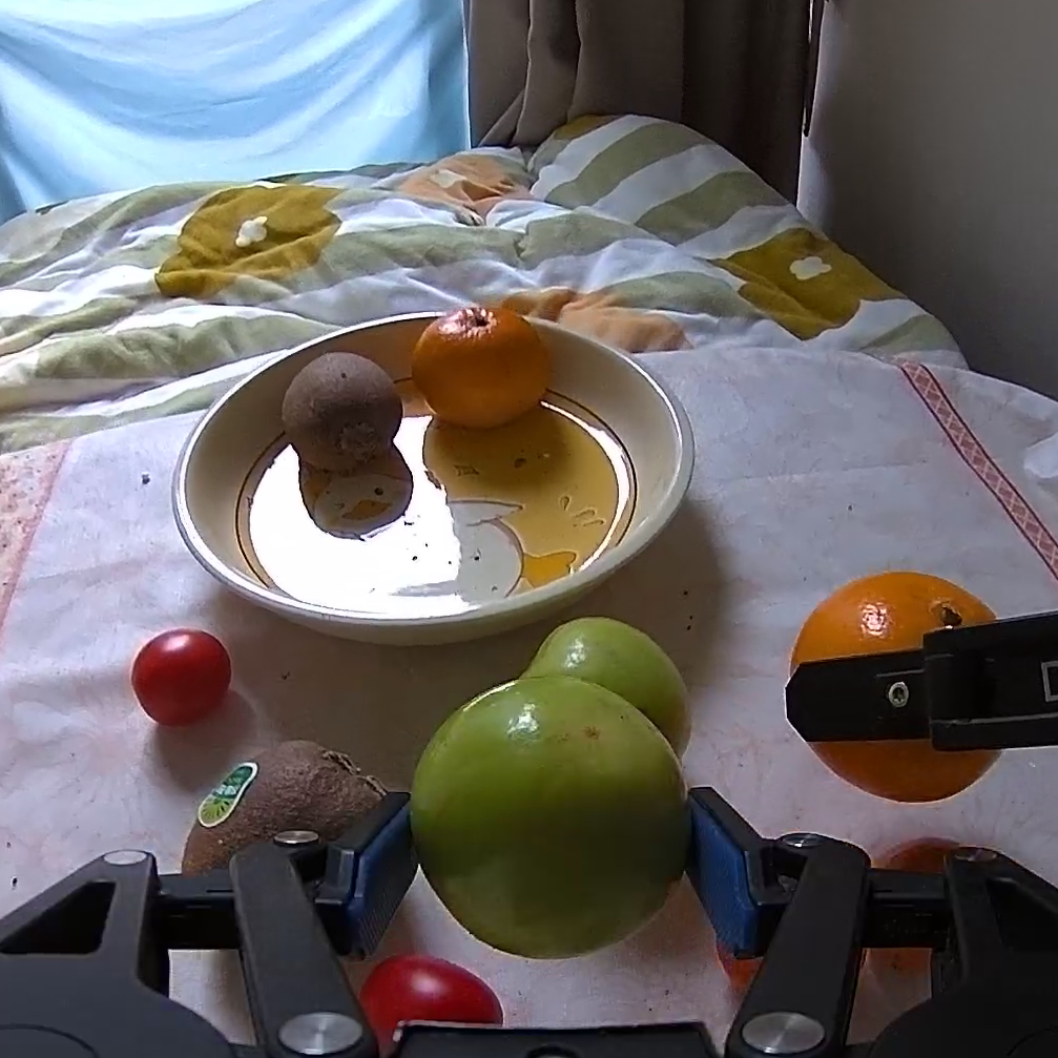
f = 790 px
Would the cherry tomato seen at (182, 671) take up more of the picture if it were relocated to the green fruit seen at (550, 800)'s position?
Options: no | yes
yes
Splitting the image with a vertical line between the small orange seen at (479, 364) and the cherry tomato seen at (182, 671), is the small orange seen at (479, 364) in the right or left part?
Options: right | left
right
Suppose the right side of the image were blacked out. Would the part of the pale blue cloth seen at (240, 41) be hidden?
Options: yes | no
no
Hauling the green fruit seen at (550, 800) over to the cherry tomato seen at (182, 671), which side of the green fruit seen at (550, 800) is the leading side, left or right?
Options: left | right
left
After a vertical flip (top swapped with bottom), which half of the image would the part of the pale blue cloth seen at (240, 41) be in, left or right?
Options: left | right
left
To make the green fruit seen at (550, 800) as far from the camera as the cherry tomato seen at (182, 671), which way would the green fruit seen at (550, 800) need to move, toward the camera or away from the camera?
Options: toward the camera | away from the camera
away from the camera
